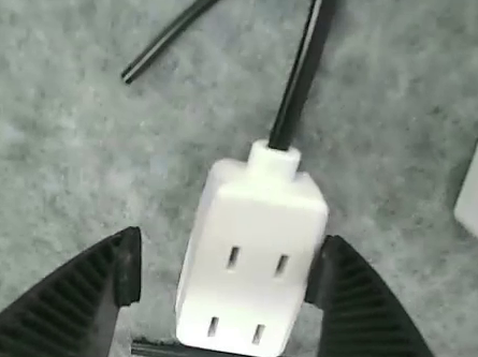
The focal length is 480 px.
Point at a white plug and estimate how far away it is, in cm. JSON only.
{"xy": [262, 213], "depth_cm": 11.0}
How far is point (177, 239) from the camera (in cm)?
13.7
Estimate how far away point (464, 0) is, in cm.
11.0
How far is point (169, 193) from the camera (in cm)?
13.1
